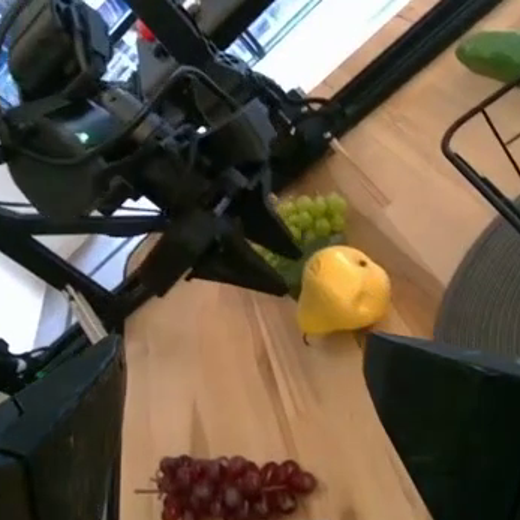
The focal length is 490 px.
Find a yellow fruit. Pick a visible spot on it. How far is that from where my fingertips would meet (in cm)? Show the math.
Where the fingertips would meet: pixel (250, 353), depth: about 10.9 cm
Yellow fruit: pixel (345, 292), depth: about 41.9 cm
Ahead = object depth - fingertip depth = 41.9 - 10.9 = 31.0 cm
Right of the fingertips: about 11.2 cm
Down from the fingertips: about 0.0 cm
Total distance = sqrt(ahead^2 + right^2 + down^2) = sqrt(31.0^2 + 11.2^2 + 0.0^2) = 33.0 cm
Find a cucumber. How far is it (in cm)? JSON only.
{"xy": [498, 54], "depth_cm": 47.3}
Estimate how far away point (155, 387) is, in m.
0.613
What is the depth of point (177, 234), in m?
0.347
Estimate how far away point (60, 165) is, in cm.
31.2
